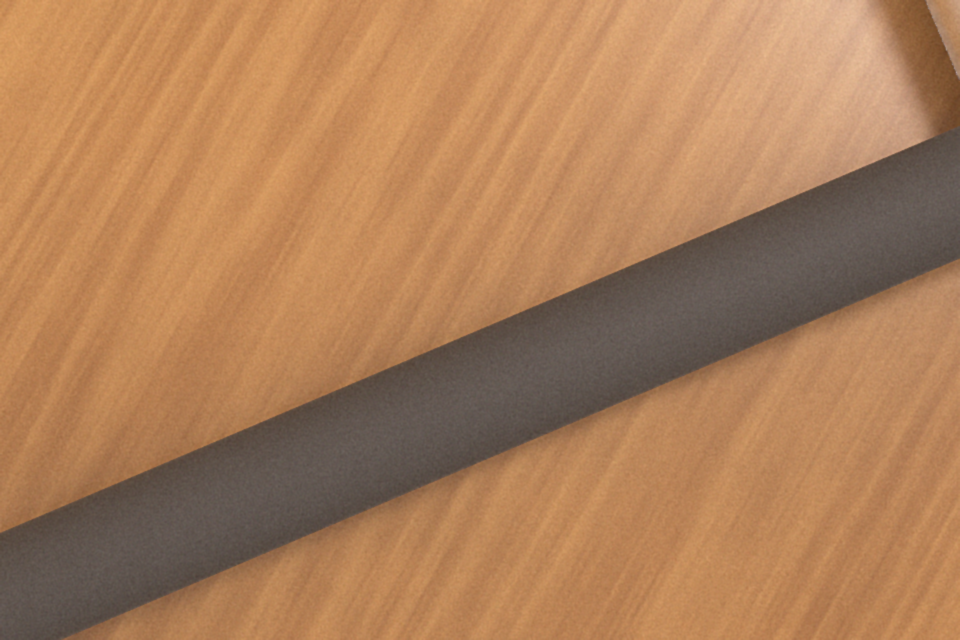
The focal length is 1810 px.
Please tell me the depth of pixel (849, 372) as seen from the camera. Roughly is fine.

Somewhere near 38cm.

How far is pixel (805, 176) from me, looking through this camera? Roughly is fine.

About 38cm from the camera.

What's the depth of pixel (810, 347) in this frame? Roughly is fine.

Roughly 38cm from the viewpoint.

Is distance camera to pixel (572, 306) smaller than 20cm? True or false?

false

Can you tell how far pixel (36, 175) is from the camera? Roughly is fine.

It's about 38cm away.

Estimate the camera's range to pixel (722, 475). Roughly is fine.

Roughly 38cm from the viewpoint.

